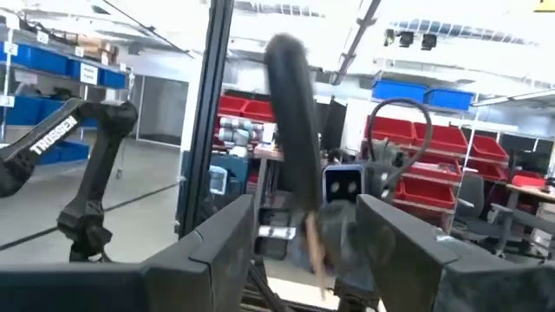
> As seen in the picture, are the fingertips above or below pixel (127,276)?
The fingertips appear above pixel (127,276) in the picture.
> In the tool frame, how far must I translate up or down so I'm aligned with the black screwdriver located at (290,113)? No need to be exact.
You'd move 2 centimetres up.
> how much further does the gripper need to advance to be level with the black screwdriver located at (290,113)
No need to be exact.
7 centimetres or so.
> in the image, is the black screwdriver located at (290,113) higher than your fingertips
Yes.
